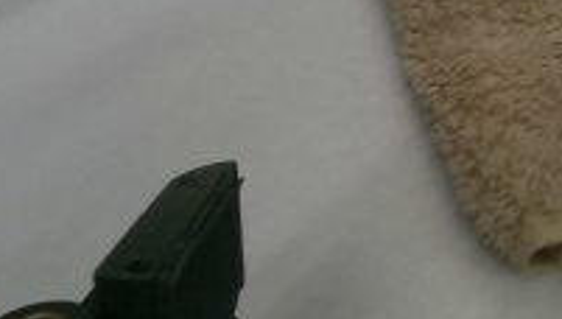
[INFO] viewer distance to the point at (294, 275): 15.1 cm
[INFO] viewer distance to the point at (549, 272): 15.2 cm
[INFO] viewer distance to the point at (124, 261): 7.4 cm
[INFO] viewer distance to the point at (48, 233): 15.5 cm
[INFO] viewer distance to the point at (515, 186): 15.1 cm
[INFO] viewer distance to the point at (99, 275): 7.2 cm
